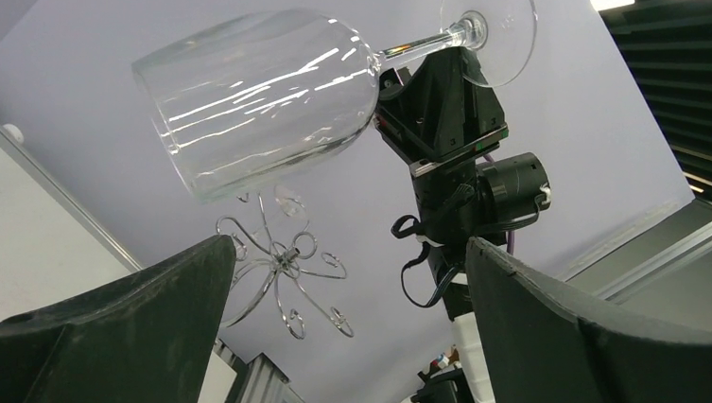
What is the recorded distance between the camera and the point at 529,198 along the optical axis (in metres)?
0.361

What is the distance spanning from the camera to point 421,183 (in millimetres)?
344

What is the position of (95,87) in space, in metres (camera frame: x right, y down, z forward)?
(-0.460, -0.201, 0.720)

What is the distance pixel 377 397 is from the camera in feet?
3.053

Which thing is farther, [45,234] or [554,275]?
[554,275]

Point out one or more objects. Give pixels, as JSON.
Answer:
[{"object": "glass", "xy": [258, 97]}]

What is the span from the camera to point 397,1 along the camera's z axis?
68.2cm

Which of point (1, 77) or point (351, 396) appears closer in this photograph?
point (1, 77)

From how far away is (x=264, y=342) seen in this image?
0.877 metres

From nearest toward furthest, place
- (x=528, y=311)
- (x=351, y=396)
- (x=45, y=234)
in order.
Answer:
1. (x=528, y=311)
2. (x=45, y=234)
3. (x=351, y=396)

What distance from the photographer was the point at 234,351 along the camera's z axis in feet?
2.872

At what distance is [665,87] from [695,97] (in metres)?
0.245

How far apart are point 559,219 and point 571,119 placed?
0.672 ft

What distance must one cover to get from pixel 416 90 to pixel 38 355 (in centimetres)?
26.6

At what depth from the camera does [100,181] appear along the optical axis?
2.525 ft

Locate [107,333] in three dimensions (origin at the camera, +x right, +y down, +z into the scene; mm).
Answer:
(-46, 25, 77)

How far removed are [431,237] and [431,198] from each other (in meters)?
0.049

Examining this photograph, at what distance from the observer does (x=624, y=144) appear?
0.778 meters
